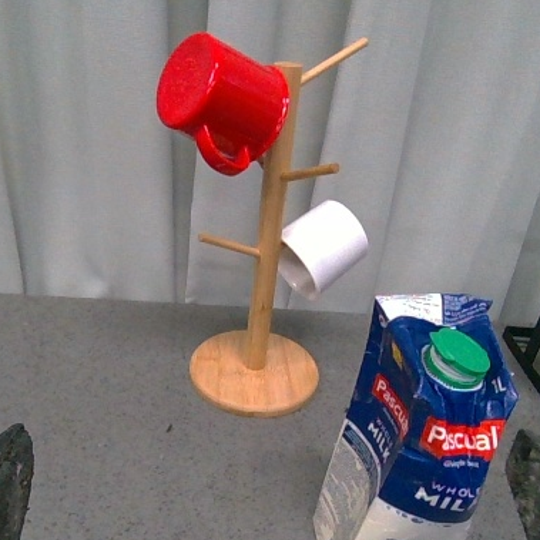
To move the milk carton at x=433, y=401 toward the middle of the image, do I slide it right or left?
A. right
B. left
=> B
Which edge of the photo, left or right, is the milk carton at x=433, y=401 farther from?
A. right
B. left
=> B
